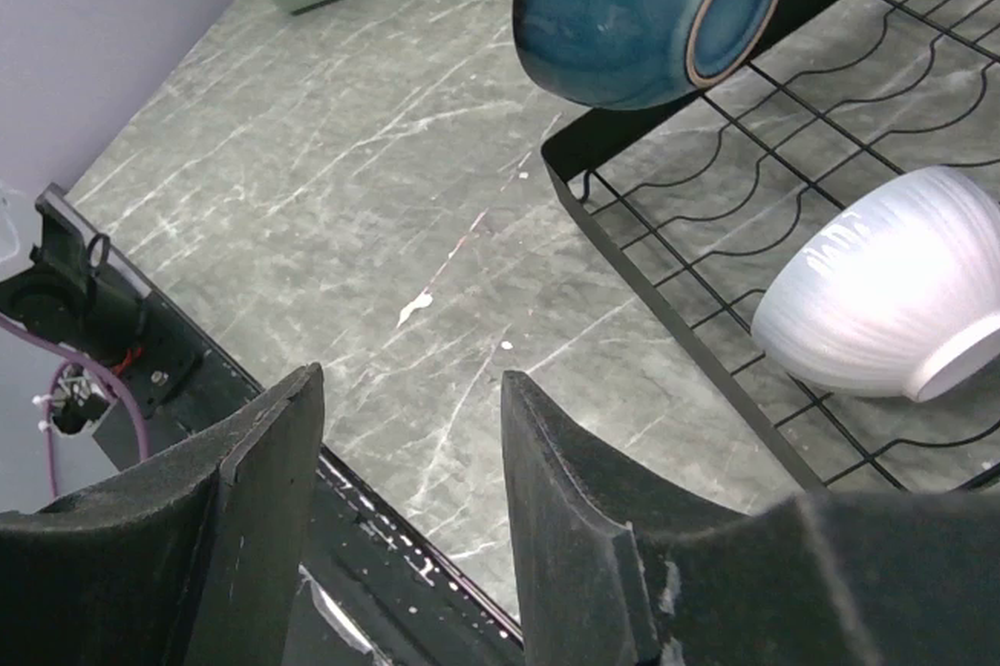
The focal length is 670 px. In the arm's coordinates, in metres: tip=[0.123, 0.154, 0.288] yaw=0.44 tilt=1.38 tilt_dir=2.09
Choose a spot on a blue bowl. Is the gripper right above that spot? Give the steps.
Blue bowl: pixel (640, 3)
Spot straight below the gripper: (632, 543)
Error right in the picture ≈ 0.065 m
Error up in the picture ≈ 0.163 m
Picture right, in the arm's axes = (cos(yaw), sin(yaw)) = (cos(0.44), sin(0.44)) = (0.905, 0.426)
Picture up, in the arm's axes = (-sin(yaw), cos(yaw)) = (-0.426, 0.905)
Move = error right * picture right + error up * picture up = 0.065 * (0.905, 0.426) + 0.163 * (-0.426, 0.905) = (-0.011, 0.175) m
Goal = tip + move = (0.123, 0.154) + (-0.011, 0.175) = (0.112, 0.329) m
Length of the move = sqrt((-0.011)^2 + 0.175^2) = 0.175 m
Lined up (within 0.02 m)? 0.175 >= 0.02, so no
